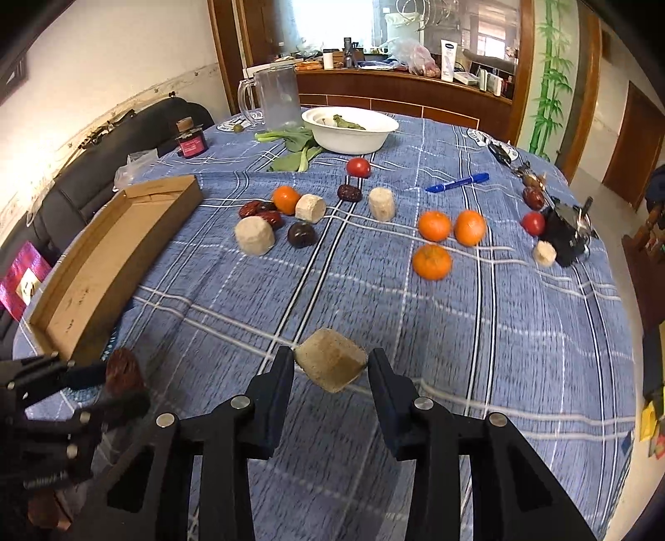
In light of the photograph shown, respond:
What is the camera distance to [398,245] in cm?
23.5

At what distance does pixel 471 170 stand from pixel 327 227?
26.6cm

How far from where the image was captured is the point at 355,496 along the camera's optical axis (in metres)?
0.116

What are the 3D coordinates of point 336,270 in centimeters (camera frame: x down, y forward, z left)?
(-1.4, 22.3, -0.6)

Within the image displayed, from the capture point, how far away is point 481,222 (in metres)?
0.210

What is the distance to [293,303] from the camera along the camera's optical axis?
207 mm

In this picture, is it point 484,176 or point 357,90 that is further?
point 357,90

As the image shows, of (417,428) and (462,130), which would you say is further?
(462,130)

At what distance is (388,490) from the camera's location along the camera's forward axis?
11.6cm

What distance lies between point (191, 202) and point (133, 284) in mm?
137

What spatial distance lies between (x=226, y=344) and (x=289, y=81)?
1.494 ft

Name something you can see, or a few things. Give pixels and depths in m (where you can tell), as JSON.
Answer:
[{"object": "blue checked tablecloth", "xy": [519, 324], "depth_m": 0.174}, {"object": "cardboard tray", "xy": [103, 258]}]

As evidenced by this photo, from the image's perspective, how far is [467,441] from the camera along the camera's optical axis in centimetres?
6.2

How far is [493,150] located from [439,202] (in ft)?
0.883

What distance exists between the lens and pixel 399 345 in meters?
0.178

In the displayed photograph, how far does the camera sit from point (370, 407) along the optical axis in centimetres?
15.3

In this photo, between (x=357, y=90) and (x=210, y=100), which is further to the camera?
(x=210, y=100)

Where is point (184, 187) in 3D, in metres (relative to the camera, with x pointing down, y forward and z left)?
(-0.143, 0.305, 0.207)
